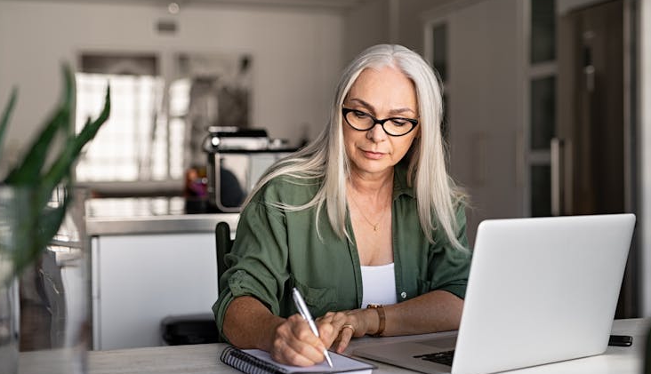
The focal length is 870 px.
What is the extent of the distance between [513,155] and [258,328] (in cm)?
461

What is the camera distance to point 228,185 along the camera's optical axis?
3.24 metres

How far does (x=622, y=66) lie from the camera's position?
436 cm

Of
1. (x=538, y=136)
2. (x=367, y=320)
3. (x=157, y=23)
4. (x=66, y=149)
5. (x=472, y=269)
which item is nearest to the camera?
(x=66, y=149)

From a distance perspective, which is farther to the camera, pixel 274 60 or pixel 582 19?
pixel 274 60

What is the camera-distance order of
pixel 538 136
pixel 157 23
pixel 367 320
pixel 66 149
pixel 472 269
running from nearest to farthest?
pixel 66 149 < pixel 472 269 < pixel 367 320 < pixel 538 136 < pixel 157 23

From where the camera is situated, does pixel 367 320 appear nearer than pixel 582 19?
Yes

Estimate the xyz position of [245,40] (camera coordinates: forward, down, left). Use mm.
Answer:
(9728, -1636, 897)

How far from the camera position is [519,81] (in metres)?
5.79

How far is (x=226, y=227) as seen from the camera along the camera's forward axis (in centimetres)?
192

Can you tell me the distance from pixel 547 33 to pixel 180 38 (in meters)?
4.96

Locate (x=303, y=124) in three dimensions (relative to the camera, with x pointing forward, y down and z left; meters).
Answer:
(10.00, -0.71, 0.25)

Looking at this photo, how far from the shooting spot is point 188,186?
4478 millimetres

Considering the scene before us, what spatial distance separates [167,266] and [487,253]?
198cm

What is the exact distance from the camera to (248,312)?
5.08 ft

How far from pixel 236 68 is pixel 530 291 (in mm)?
8647

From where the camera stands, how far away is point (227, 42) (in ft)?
31.5

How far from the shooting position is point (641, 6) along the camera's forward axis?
426 centimetres

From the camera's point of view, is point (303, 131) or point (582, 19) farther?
point (303, 131)

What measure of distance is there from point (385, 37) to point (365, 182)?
22.7 ft

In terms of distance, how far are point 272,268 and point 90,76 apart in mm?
7935

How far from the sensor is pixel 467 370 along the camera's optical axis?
125cm

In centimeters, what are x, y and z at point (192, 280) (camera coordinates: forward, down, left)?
(303, 32, 46)
